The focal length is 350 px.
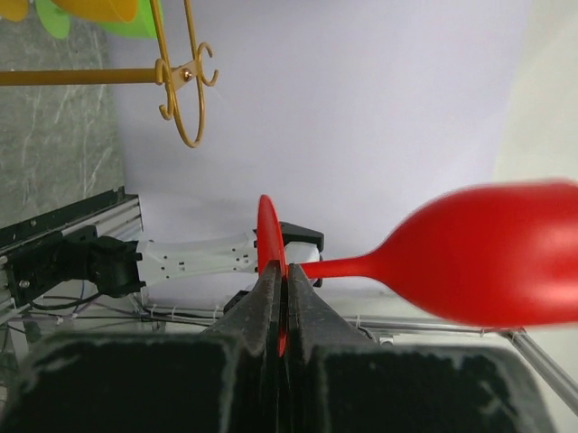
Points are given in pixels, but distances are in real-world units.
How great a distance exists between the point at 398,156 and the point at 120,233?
649 millimetres

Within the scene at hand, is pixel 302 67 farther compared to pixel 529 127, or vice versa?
pixel 529 127

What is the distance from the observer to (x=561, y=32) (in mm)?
740

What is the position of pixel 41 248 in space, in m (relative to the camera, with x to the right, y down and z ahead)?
(-0.383, 0.046, 0.543)

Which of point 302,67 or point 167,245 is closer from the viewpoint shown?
point 167,245

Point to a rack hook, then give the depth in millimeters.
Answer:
(201,111), 308 millimeters

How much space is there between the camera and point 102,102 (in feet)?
2.314

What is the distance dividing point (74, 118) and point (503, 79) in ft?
2.829

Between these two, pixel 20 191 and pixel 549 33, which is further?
pixel 549 33

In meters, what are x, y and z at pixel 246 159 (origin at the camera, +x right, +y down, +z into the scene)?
(-0.097, -0.138, 0.816)

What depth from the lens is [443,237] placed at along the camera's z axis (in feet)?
0.548

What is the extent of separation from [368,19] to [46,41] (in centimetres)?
58.3

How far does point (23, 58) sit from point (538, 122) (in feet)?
3.310

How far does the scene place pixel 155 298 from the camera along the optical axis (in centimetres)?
95.2

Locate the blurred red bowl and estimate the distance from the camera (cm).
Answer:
(488, 257), 16.1 cm

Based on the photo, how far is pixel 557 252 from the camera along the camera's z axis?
0.158 m

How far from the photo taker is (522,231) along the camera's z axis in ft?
0.526

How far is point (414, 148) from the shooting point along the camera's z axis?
799 mm

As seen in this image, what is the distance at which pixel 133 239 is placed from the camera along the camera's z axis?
842 mm
